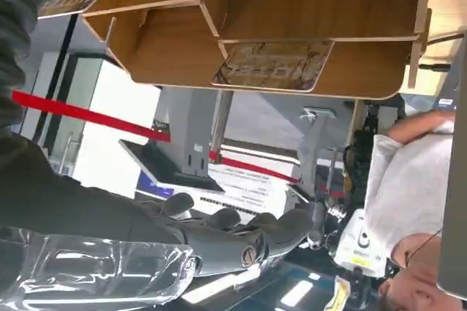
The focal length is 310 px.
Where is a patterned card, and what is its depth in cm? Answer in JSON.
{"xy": [275, 65], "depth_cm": 15.1}
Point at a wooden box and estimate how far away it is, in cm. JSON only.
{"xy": [301, 10], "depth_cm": 16.0}
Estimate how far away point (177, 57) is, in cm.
22.5
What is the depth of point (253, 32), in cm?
16.8
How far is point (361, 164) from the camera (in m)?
1.93
